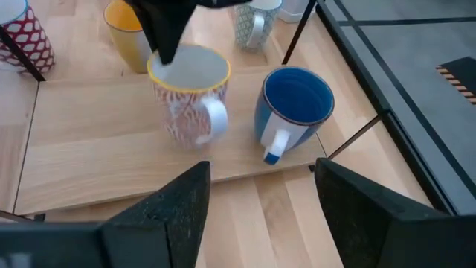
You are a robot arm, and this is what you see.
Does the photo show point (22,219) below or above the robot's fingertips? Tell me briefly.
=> In the photo, point (22,219) is below the robot's fingertips.
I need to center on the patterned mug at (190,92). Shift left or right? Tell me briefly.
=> Easy: left.
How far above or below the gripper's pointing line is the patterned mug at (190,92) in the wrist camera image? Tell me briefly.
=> 13 millimetres up.
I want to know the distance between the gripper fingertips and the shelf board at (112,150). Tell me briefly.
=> roughly 269 millimetres
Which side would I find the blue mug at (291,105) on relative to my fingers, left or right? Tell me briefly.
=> The blue mug at (291,105)? right.
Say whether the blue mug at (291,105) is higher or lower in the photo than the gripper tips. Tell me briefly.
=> The blue mug at (291,105) is higher in the photo.
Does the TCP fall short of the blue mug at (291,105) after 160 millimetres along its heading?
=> yes
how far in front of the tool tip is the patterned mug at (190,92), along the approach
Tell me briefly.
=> 122 millimetres ahead.
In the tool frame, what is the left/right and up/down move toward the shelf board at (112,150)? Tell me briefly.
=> Move 176 millimetres left and 76 millimetres down.
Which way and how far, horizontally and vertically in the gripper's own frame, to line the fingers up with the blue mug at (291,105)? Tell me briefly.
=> Go 62 millimetres right and 26 millimetres down.
